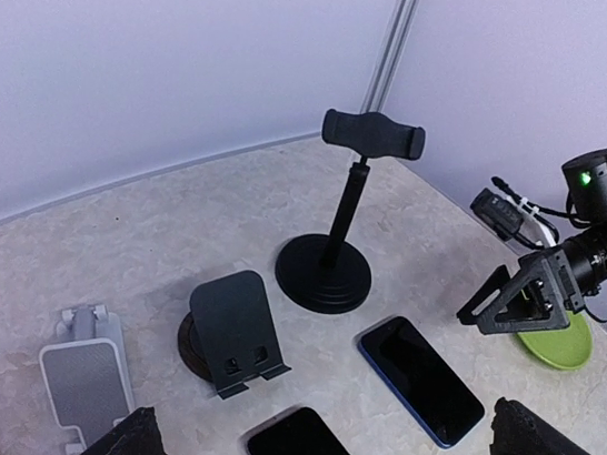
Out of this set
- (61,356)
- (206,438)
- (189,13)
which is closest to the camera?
(61,356)

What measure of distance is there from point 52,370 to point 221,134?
17.79 inches

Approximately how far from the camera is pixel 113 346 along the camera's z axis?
264 mm

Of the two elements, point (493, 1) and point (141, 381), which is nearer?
point (141, 381)

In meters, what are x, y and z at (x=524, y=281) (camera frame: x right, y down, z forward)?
(0.186, 0.045, 0.293)

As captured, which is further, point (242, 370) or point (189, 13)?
point (189, 13)

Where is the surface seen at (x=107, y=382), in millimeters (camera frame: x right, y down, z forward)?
(-150, 116, 257)

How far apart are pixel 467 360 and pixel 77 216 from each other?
49.8cm

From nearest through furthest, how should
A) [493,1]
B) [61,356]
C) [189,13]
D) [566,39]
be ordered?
1. [61,356]
2. [189,13]
3. [566,39]
4. [493,1]

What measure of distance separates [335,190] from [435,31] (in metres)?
0.37

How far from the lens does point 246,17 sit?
49.4 cm

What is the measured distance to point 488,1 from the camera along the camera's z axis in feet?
1.79

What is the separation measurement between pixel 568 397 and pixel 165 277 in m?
0.50

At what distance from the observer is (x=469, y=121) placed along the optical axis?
65.8cm

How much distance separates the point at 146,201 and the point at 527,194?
2.009 ft

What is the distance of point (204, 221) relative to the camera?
48.2cm

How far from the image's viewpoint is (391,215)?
57.4 centimetres

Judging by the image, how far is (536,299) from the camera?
0.31m

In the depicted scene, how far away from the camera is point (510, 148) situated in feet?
2.01

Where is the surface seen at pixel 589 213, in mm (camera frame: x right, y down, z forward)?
(280, -15, 314)

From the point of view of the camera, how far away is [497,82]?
1.941 feet

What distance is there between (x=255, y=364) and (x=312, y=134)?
1.669ft

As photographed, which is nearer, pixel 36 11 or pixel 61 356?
pixel 61 356
